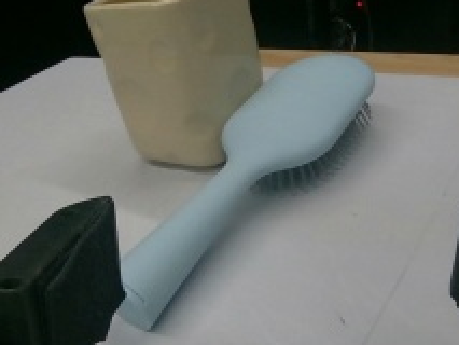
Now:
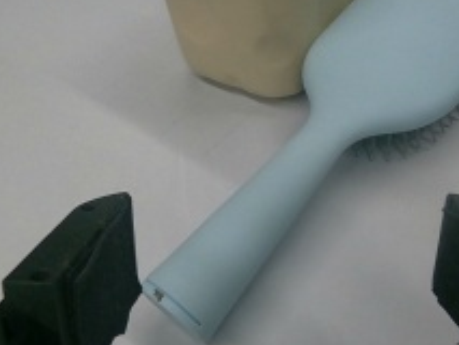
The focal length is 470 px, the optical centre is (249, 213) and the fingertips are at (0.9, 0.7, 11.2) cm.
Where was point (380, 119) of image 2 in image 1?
[280, 157]
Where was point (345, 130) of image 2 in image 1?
[252, 166]
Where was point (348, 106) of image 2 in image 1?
[253, 151]
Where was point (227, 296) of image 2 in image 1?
[169, 284]
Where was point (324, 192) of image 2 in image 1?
[244, 219]
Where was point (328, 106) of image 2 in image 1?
[240, 154]
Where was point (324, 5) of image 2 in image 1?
[233, 93]
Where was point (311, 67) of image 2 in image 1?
[226, 132]
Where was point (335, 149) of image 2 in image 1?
[246, 180]
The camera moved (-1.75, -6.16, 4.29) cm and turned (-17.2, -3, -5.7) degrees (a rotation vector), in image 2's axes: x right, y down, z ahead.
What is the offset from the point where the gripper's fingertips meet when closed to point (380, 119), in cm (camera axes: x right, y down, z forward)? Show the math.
Same point in image 1: (280, 157)
Lens distortion: small
With the camera's turn undone = (280, 157) rotated by (17.2, 3, 5.7) degrees = (322, 8)
Shift in y = 8 - 119 = -111 px
Pixels from centre = 8 - 213 = -205 px
Depth = (focal length × move down - pixels from centre × move ahead) / shift = (470 × (-6.16) - (-205) × 4.29) / (-111) = (-2895.2 - (-879.45)) / (-111) = -2015.75 / (-111) = 18.2 cm
Right of the camera = (x - centre x) × depth / focal length = (380 - 249) × 18.2 / 470 = 5.1 cm
Down from the camera = (y - centre y) × depth / focal length = (119 - 213) × 18.2 / 470 = -3.6 cm
Offset = (right, down, depth) - fingertips = (5.1, -3.6, 18.2) - (0.9, 0.7, 11.2) = (4.2, -4.3, 7.0) cm
If I closed now, would that point be between the fingertips? no
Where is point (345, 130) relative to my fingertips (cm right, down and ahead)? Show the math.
Same point in image 1: (252, 166)
Lens distortion: small
With the camera's turn undone = (252, 166) rotated by (17.2, 3, 5.7) degrees = (291, 16)
Shift in y = 16 - 130 = -114 px
Pixels from centre = 16 - 213 = -197 px
Depth = (focal length × move down - pixels from centre × move ahead) / shift = (470 × (-6.16) - (-197) × 4.29) / (-114) = (-2895.2 - (-845.13)) / (-114) = -2050.07 / (-114) = 18.0 cm
Right of the camera = (x - centre x) × depth / focal length = (345 - 249) × 18.0 / 470 = 3.7 cm
Down from the camera = (y - centre y) × depth / focal length = (130 - 213) × 18.0 / 470 = -3.2 cm
Offset = (right, down, depth) - fingertips = (3.7, -3.2, 18.0) - (0.9, 0.7, 11.2) = (2.8, -3.9, 6.8) cm
If I closed now, would that point be between the fingertips? no
